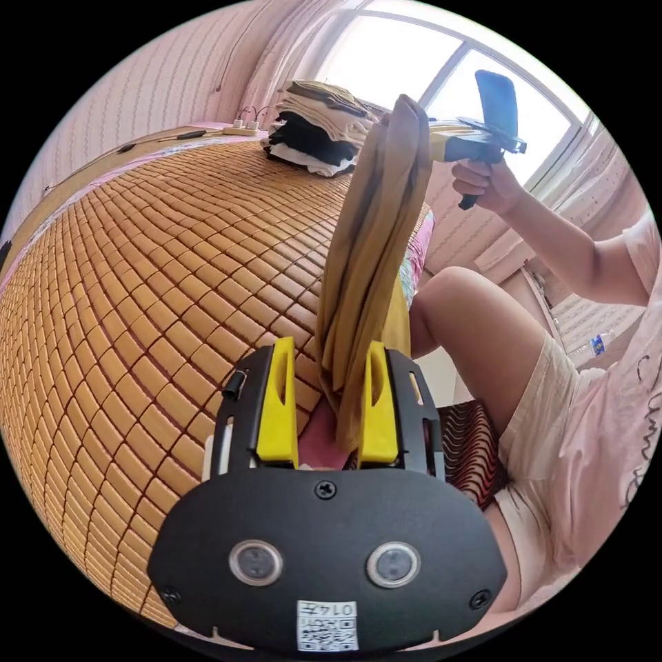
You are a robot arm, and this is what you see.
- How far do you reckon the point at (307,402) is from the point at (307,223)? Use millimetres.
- 290 mm
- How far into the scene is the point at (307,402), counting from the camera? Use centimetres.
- 16.8 cm
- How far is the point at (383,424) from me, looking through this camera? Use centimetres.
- 7.0 cm
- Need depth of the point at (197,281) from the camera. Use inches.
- 7.1 in
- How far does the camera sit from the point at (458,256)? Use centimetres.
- 129.9 cm
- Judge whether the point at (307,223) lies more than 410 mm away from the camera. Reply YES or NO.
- NO
